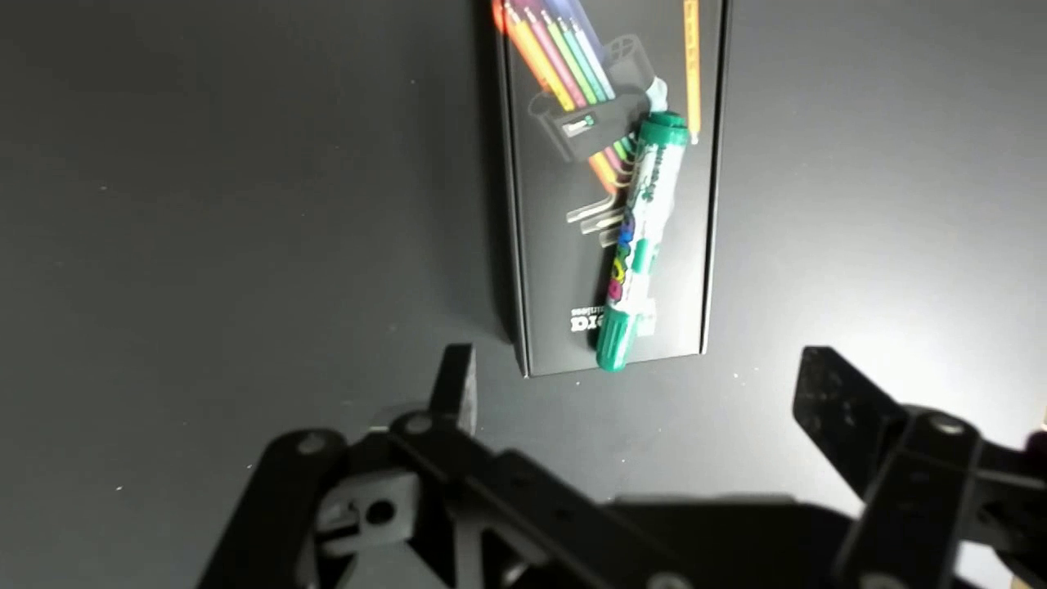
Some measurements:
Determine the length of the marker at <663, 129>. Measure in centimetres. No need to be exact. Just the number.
12
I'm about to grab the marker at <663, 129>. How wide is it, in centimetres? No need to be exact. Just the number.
2
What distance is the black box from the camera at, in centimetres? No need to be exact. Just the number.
24
